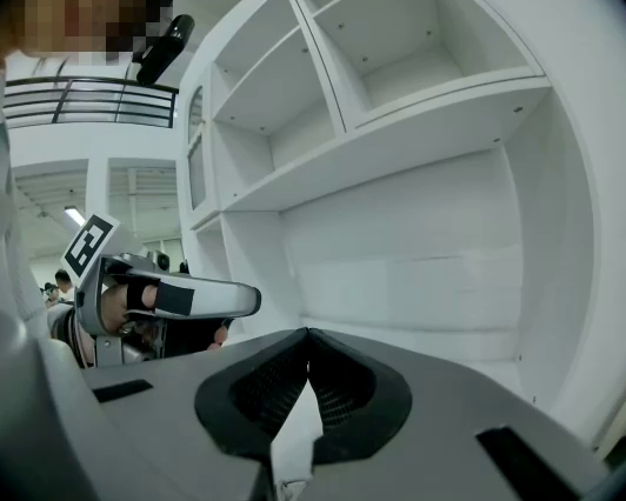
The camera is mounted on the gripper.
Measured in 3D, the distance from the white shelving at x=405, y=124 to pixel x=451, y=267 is 342 millimeters.
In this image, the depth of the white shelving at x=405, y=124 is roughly 184 millimeters.
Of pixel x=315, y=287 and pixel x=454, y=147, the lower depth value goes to pixel x=454, y=147.
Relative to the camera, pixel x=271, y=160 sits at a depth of 631 millimeters.
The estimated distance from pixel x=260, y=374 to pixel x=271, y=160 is 707 millimeters.
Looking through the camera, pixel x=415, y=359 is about 68 millimeters away.
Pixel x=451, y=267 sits 361 millimeters from the camera.
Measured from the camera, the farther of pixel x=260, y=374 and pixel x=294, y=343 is pixel x=294, y=343.
